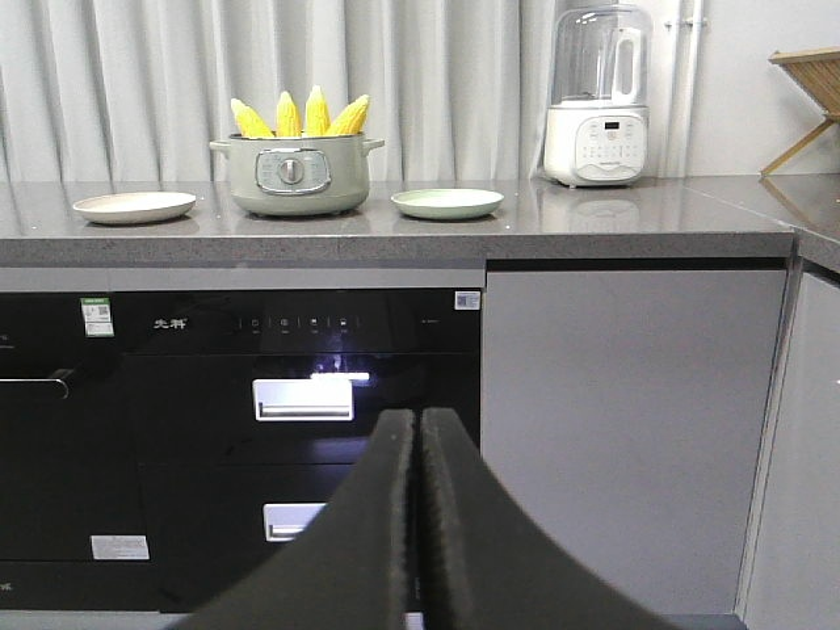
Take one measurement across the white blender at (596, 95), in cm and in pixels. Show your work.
Real span: about 21.3 cm
Opposite edges: (548, 95), (645, 96)
Span in pixels = sqrt((645 - 548)^2 + (96 - 95)^2) = 97 px
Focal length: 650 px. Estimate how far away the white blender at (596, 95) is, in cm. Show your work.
Distance from the camera = focal length * real span / span in pixels = 650 * 21.3 / 97 = 142.7 cm
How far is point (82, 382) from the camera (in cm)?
108.3
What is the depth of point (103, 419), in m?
1.104
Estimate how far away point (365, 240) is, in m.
0.992
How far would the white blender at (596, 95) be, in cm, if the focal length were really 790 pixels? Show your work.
Distance from the camera = focal length * real span / span in pixels = 790 * 21.3 / 97 = 173.5 cm
